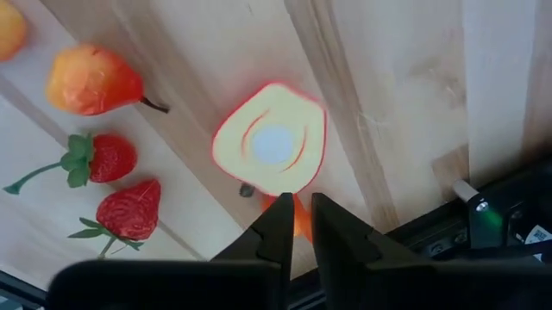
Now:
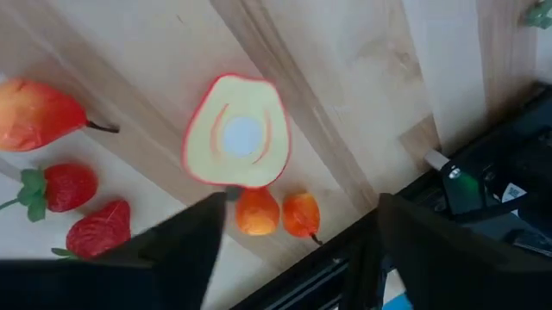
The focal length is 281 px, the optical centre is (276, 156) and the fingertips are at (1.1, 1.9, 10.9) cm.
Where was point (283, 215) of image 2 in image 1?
[306, 222]
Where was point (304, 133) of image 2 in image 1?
[342, 142]
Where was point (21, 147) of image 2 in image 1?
[84, 111]
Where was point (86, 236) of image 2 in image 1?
[118, 211]
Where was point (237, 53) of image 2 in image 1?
[295, 53]
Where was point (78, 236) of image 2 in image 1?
[109, 209]
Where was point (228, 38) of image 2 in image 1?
[290, 36]
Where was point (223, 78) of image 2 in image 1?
[271, 85]
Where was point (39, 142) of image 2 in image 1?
[100, 108]
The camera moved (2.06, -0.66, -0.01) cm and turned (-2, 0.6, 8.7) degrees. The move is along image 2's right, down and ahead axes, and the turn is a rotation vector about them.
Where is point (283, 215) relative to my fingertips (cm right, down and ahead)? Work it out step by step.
Match in image 1: (306, 222)
Lens distortion: small
With the camera's turn undone = (306, 222) rotated by (2, -0.6, -8.7) degrees = (312, 207)
Disparity in x = 312 − 283 = 29 px
Pixels from centre = 312 − 276 = 36 px
Depth = (focal length × move right − pixels from centre × move ahead) ÷ disparity = (281 × 2.06 − 36 × (-0.01)) ÷ 29 = (578.86 − (-0.36)) ÷ 29 = 579.22 ÷ 29 = 20.0 cm
Right of the camera = (x − centre x) × depth ÷ focal length = (283 − 276) × 20.0 ÷ 281 = 0.5 cm
Down from the camera = (y − centre y) × depth ÷ focal length = (215 − 156) × 20.0 ÷ 281 = 4.2 cm
From the fingertips = (right, down, depth) − fingertips = (0.5, 4.2, 20.0) − (1.1, 1.9, 10.9) = (-0.6, 2.3, 9.1) cm
Would closing now pinch that exact spot? no
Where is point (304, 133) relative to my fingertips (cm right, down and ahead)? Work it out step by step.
Match in image 1: (342, 142)
Lens distortion: small
With the camera's turn undone = (342, 142) rotated by (2, -0.6, -8.7) degrees = (335, 123)
Disparity in x = 335 − 304 = 31 px
Pixels from centre = 335 − 276 = 59 px
Depth = (focal length × move right − pixels from centre × move ahead) ÷ disparity = (281 × 2.06 − 59 × (-0.01)) ÷ 31 = (578.86 − (-0.59)) ÷ 31 = 579.45 ÷ 31 = 18.7 cm
Right of the camera = (x − centre x) × depth ÷ focal length = (304 − 276) × 18.7 ÷ 281 = 1.9 cm
Down from the camera = (y − centre y) × depth ÷ focal length = (133 − 156) × 18.7 ÷ 281 = -1.5 cm
From the fingertips = (right, down, depth) − fingertips = (1.9, -1.5, 18.7) − (1.1, 1.9, 10.9) = (0.8, -3.4, 7.8) cm
Would closing now pinch that exact spot? no
